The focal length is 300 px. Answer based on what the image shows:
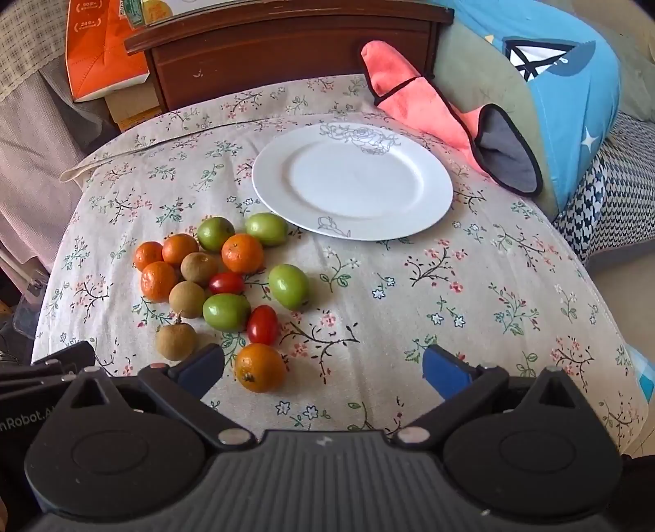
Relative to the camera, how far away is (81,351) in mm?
125

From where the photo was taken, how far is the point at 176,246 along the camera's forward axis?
0.224m

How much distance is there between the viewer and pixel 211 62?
0.341 meters

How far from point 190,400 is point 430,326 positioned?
183 millimetres

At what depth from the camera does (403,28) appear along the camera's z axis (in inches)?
13.72

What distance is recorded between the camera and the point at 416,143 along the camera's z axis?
33.3 centimetres

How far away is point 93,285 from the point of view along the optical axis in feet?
0.781

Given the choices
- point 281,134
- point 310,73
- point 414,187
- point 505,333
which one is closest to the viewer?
point 505,333

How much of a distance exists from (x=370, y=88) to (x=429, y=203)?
254 mm

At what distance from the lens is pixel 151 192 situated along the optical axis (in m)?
0.310

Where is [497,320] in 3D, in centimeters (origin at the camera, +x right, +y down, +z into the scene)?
(13.9, 3.6, 21.4)

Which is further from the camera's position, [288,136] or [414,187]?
[288,136]

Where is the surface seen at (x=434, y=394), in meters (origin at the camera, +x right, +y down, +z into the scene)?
(0.074, 0.080, 0.184)

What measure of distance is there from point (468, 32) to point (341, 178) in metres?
0.326

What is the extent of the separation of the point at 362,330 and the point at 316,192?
146 mm

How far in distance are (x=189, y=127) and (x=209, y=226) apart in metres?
0.244

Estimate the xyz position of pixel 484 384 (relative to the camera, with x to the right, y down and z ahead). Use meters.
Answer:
(0.046, 0.031, 0.074)

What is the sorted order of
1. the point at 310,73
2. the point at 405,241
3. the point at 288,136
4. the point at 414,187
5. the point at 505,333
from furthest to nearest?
the point at 310,73, the point at 288,136, the point at 414,187, the point at 405,241, the point at 505,333

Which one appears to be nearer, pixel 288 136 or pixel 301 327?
pixel 301 327

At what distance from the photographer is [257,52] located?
34.8cm

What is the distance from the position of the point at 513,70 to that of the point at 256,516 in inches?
17.43

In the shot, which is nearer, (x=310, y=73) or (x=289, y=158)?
(x=289, y=158)

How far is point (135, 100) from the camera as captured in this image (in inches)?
17.15
